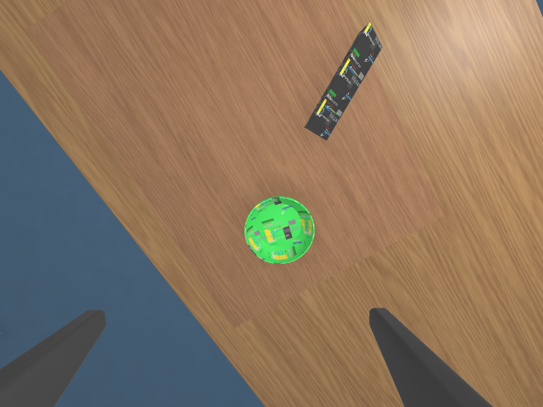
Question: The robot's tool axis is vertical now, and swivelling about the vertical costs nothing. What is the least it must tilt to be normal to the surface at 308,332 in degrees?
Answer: 0

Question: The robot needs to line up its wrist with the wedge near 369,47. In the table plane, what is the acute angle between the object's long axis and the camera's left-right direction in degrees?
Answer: 60

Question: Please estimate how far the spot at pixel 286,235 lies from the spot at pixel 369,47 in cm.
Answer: 25.8

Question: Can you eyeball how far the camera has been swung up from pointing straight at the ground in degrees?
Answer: 14

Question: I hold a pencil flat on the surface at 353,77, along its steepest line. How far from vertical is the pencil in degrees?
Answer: 39

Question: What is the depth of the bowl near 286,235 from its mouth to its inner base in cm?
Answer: 2.7

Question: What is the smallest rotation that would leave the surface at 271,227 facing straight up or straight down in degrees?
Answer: 0

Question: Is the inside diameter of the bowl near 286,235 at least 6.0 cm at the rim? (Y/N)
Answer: Y.

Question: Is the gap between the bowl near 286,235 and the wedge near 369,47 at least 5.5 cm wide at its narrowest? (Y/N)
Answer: Y.

